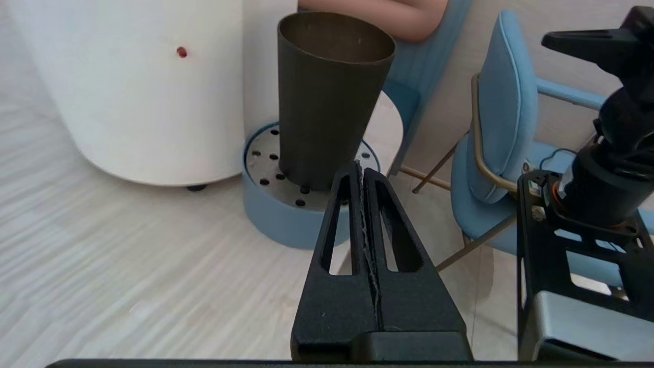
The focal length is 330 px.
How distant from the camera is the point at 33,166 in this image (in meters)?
0.308

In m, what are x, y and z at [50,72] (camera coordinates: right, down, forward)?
(-0.197, -0.082, 0.236)

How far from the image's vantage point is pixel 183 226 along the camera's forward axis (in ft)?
0.937

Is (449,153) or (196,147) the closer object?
(196,147)

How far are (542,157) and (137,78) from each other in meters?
1.180

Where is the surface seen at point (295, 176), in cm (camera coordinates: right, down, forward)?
(-2.6, -0.9, 26.5)

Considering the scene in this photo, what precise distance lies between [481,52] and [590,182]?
2.756ft

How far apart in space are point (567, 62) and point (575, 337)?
1.026 meters

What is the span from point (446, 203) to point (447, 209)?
34mm

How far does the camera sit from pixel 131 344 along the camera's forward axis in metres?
0.218

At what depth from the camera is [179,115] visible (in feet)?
0.798

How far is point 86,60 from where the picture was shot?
0.214 metres

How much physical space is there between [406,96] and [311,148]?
98.8 centimetres

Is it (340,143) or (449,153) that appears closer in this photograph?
(340,143)

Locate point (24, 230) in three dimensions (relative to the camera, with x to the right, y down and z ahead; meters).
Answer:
(-0.240, 0.034, 0.262)

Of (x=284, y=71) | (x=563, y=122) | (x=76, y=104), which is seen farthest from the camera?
(x=563, y=122)

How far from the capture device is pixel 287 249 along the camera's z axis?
28.5cm

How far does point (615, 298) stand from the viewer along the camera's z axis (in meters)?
0.348

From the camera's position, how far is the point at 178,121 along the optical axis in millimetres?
247

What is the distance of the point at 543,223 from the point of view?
1.390ft

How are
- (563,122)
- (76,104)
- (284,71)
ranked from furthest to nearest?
(563,122)
(76,104)
(284,71)

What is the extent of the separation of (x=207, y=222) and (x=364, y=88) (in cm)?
18.1
